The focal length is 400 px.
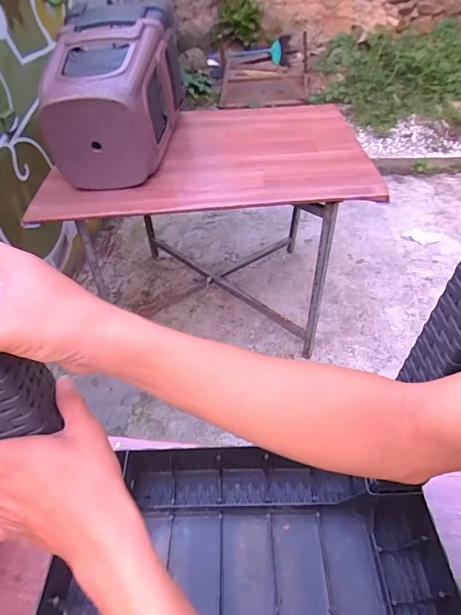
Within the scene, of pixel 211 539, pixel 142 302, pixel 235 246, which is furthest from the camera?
pixel 235 246

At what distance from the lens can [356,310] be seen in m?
1.872

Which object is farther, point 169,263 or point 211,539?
point 169,263

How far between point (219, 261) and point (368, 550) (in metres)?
1.796

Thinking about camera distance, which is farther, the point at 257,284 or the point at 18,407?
the point at 257,284

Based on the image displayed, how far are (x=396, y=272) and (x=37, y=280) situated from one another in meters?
2.034

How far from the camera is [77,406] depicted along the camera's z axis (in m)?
0.309

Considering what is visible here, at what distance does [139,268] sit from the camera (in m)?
2.217

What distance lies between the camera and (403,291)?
6.343 ft

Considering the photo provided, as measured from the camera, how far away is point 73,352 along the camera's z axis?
0.245 meters

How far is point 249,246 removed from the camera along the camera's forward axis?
2.328m

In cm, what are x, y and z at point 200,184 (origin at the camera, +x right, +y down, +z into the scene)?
(-9.4, -38.8, 125.2)

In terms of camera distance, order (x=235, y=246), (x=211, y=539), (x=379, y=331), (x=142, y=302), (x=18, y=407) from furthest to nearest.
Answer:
(x=235, y=246)
(x=142, y=302)
(x=379, y=331)
(x=211, y=539)
(x=18, y=407)

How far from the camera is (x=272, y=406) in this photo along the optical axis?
276 mm

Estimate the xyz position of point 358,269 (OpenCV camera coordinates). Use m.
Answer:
(0.672, -0.198, 2.083)

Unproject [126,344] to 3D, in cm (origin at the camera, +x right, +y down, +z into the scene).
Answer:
(-6.7, 2.4, 25.4)

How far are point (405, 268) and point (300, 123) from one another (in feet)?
3.147

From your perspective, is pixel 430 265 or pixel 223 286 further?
pixel 430 265

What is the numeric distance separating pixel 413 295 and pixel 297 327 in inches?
27.76

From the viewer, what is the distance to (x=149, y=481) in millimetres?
588

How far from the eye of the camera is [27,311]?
23.2 centimetres

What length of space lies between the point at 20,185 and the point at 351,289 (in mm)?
1562

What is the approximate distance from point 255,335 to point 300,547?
51.19 inches
